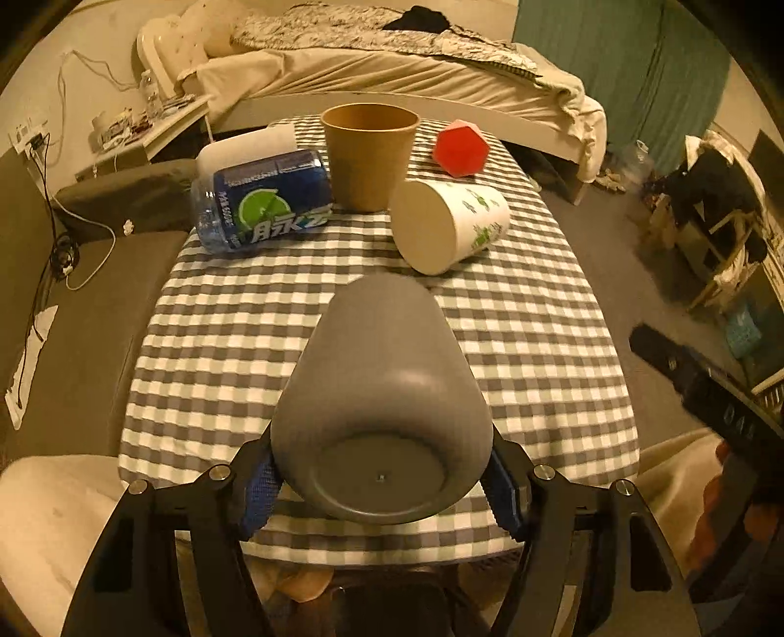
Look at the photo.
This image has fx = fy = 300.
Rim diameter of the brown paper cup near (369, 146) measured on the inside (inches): 3
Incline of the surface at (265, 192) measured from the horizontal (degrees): 57
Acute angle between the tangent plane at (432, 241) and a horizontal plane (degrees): 81
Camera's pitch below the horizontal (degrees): 56
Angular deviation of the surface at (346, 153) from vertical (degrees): 7
